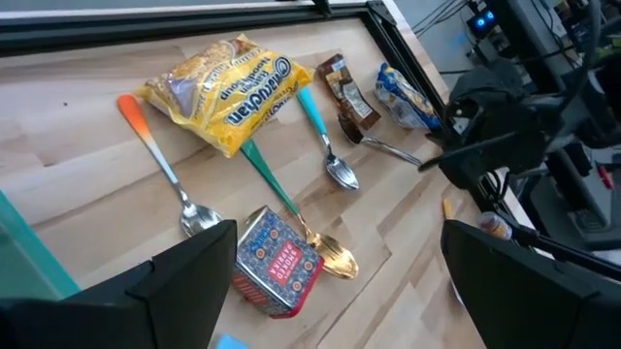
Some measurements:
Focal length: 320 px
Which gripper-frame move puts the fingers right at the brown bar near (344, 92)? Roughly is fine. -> right 0.04 m, up 0.01 m, forward 0.39 m
